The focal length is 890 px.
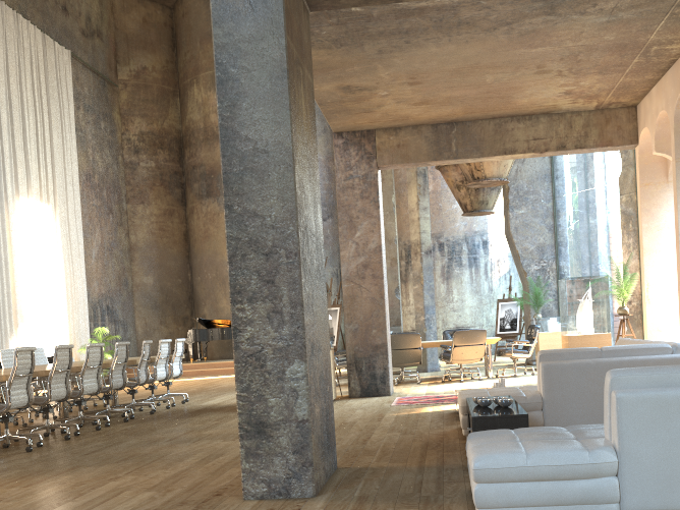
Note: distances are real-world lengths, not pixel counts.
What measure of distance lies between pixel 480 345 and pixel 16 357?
8486mm

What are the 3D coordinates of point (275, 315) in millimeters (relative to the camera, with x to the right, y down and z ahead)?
(-387, 361, 5353)

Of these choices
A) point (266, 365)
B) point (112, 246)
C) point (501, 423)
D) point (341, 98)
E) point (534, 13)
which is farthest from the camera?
point (112, 246)

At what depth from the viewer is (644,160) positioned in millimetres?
12761

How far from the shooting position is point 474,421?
5.82 meters

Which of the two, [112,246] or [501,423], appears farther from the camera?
[112,246]

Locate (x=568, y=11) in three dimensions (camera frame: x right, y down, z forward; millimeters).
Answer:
(2147, -2261, 8758)

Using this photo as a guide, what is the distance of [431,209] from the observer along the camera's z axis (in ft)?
86.8

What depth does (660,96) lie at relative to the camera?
1147 cm

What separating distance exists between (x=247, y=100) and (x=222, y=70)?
0.77 ft

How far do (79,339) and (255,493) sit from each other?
18616 millimetres

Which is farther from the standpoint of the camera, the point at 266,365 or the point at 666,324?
the point at 666,324

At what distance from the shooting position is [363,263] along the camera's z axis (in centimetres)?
1306

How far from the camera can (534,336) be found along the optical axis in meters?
15.5

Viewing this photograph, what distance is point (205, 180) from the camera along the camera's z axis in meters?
27.8

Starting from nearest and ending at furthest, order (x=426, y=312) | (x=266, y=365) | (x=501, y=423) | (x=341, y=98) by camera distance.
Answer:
(x=266, y=365)
(x=501, y=423)
(x=341, y=98)
(x=426, y=312)

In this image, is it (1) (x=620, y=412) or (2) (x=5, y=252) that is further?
(2) (x=5, y=252)

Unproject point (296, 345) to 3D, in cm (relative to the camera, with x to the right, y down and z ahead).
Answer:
(-26, 54, 532)

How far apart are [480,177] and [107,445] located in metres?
10.6

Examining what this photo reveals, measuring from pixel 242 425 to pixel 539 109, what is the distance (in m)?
8.54

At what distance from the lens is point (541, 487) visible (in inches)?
164

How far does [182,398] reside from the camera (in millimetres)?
15130

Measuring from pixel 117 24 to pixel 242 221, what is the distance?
24604mm
